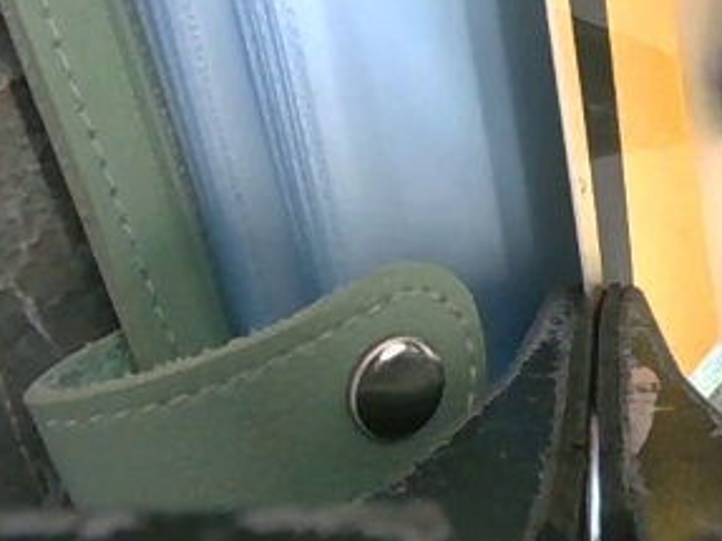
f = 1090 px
Depth of the spot at x=534, y=345 from the viewer? Answer in a sentence. Measured from the camera, the spot at x=534, y=345 is 11.7 cm away.
Depth of the spot at x=509, y=262 from the viewer? Answer in a sentence. Measured from the camera, the spot at x=509, y=262 is 13.8 cm away.
Depth of the spot at x=688, y=512 from the viewer? Answer in a sentence. Measured from the camera, the spot at x=688, y=512 is 7.5 cm away.
Depth of the spot at x=501, y=451 from the viewer? Answer in a sentence. Measured from the camera, the spot at x=501, y=451 is 9.1 cm away.
Depth of the spot at x=182, y=227 from the viewer? Answer in a sentence. Measured from the camera, the spot at x=182, y=227 is 11.8 cm away.
Depth of the spot at x=625, y=172 from the viewer? Answer in a sentence. Measured from the camera, the spot at x=625, y=172 is 15.0 cm away.
Is the spot at x=217, y=378 out past 6 cm from the camera? True or false? True.
Give me the direct distance from the spot at x=217, y=378 to the spot at x=534, y=345. Answer in a sentence. In the real scene, the spot at x=217, y=378 and the spot at x=534, y=345 are separated by 3.4 cm, point to point.
